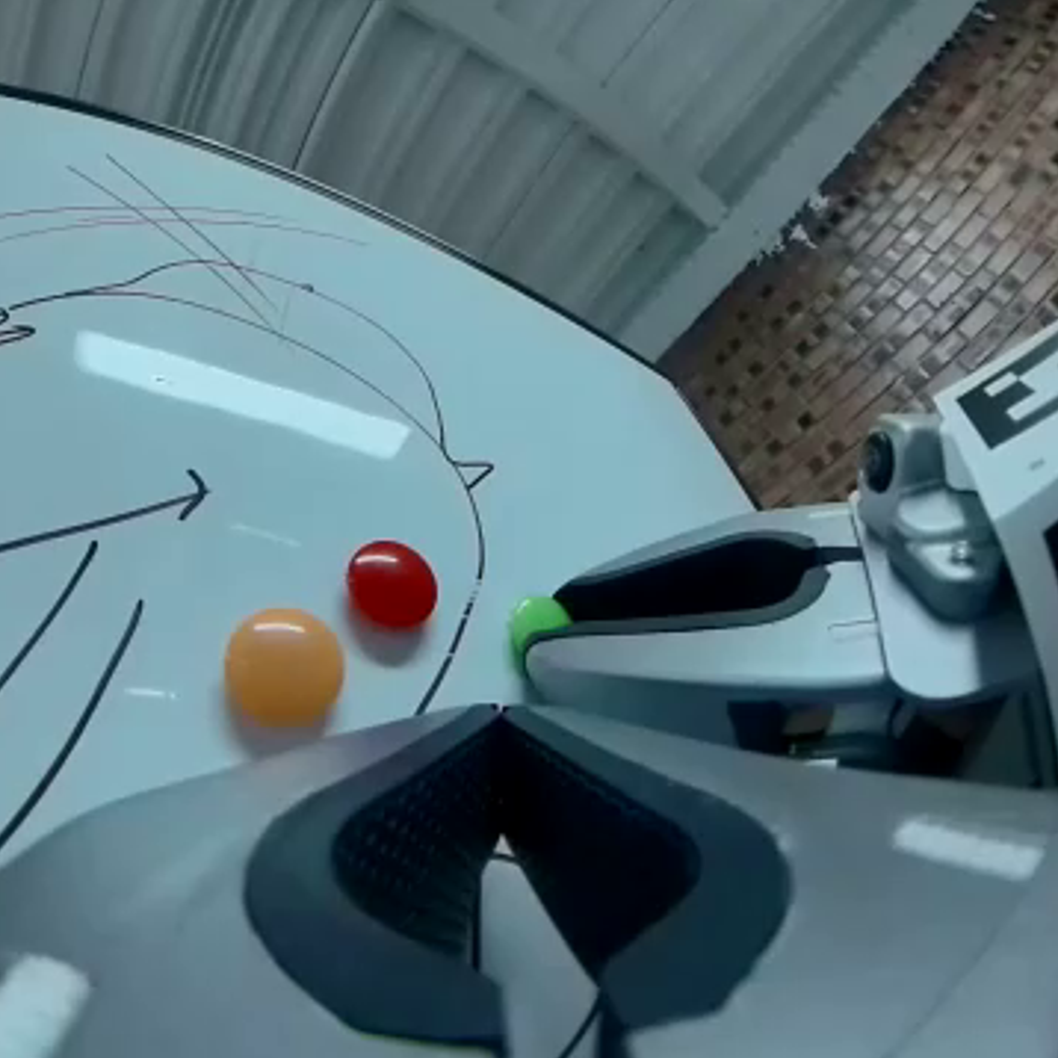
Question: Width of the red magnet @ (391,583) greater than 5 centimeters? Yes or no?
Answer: No

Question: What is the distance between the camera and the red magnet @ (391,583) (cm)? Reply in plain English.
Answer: Its depth is about 12.7 centimeters.

